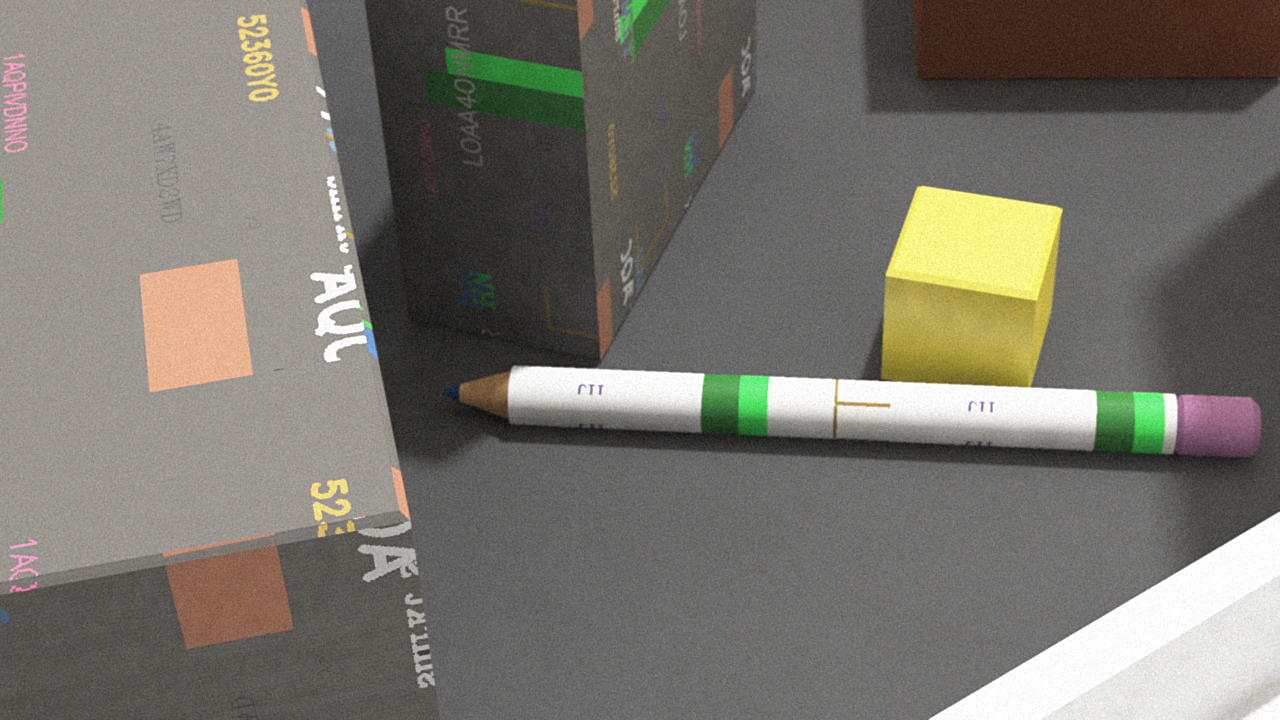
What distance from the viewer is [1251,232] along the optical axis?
346 millimetres

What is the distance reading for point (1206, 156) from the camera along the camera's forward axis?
360 millimetres

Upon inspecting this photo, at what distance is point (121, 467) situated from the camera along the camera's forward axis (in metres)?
0.21

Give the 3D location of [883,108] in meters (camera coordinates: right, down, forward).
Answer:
(0.040, -0.041, 0.374)

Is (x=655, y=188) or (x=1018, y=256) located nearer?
(x=1018, y=256)

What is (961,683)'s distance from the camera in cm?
28.1

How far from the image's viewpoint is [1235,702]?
10.73 inches

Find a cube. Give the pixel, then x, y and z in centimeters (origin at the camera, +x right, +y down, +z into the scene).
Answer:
[969, 290], at (4.5, -0.9, 30.7)

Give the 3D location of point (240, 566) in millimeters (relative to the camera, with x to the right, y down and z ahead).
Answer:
(-36, 19, 206)

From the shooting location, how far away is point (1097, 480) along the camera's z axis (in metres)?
0.31

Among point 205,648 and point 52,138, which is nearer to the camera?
point 205,648

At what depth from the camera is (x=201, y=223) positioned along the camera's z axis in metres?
0.24

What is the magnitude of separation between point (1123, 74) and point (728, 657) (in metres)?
0.14

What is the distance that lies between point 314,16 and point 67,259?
0.17 metres

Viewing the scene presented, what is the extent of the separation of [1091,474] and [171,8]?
0.14 metres

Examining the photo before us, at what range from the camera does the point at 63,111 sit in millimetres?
257

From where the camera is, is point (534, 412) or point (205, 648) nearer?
point (205, 648)

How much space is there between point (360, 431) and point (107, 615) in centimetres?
2.9
